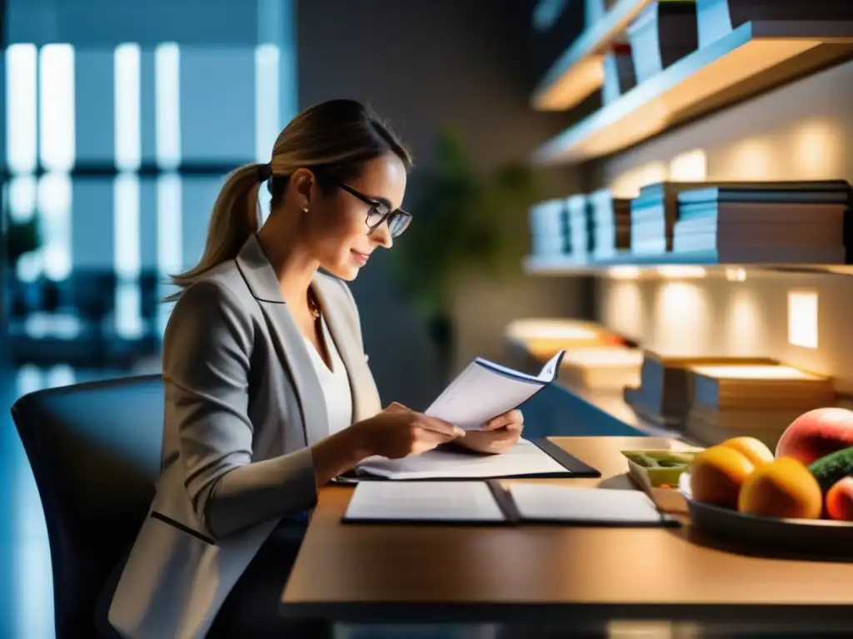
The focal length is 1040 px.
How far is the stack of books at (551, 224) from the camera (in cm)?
408.2
